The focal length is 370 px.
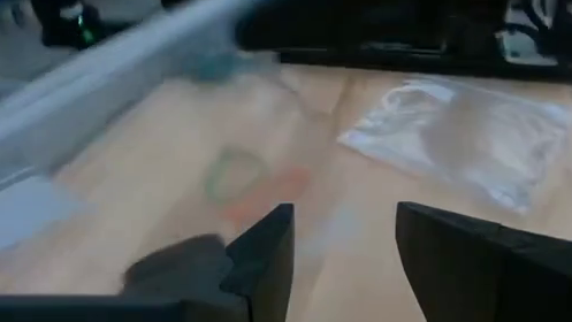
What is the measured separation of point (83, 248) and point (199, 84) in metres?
0.24

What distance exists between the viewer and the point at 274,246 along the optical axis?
0.08 metres

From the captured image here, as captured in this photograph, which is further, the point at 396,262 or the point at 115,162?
the point at 115,162

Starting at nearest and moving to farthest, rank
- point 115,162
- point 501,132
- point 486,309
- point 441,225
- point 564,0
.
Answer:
1. point 486,309
2. point 441,225
3. point 564,0
4. point 501,132
5. point 115,162

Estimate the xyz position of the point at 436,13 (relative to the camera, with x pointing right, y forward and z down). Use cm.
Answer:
(5.8, 13.9, -5.7)

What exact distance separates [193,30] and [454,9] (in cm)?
9.5

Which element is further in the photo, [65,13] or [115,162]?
[65,13]

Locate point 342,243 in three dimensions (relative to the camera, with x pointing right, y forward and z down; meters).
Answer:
(0.040, 0.260, 0.058)

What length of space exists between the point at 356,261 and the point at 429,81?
24.3 cm

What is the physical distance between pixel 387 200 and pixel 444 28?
0.17m

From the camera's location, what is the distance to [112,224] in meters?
0.30

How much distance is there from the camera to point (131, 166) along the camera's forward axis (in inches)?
14.11

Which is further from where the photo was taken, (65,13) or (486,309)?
(65,13)

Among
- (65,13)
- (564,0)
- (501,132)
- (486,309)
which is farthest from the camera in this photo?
(65,13)

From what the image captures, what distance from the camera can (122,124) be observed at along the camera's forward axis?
1.369ft

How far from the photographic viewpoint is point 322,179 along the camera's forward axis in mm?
310

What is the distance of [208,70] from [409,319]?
36.0 cm

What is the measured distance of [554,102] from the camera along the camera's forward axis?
13.47 inches

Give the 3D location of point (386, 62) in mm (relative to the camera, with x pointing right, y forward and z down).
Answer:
(117, 425, -115)

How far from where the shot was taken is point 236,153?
1.154 ft

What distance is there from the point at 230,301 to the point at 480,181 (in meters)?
0.28

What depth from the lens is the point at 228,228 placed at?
0.934 feet

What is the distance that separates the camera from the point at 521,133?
315 mm
